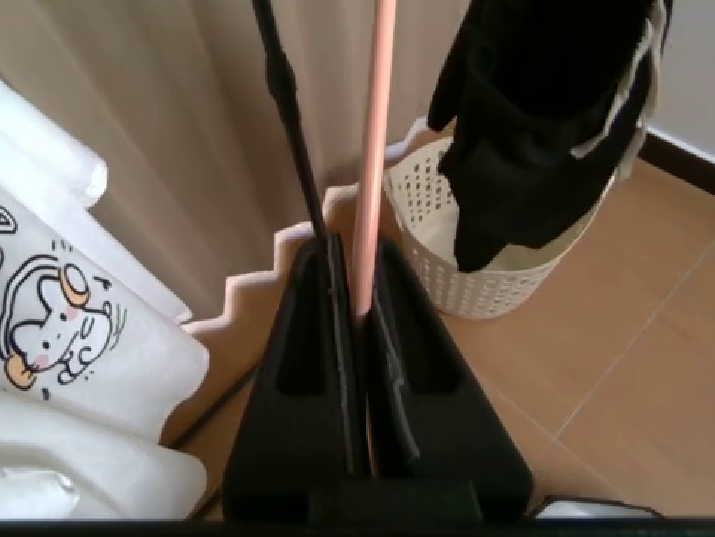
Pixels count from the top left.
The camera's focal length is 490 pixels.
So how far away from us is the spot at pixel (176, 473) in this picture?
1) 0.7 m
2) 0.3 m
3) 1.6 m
1
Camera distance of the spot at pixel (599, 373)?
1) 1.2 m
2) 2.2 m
1
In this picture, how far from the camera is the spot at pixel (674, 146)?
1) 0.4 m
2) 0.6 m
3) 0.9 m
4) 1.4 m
4
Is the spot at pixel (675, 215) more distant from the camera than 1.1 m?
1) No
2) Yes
2
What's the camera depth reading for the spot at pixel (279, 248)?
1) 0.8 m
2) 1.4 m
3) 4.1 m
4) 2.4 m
2
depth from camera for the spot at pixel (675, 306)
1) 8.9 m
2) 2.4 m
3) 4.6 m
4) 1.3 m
4
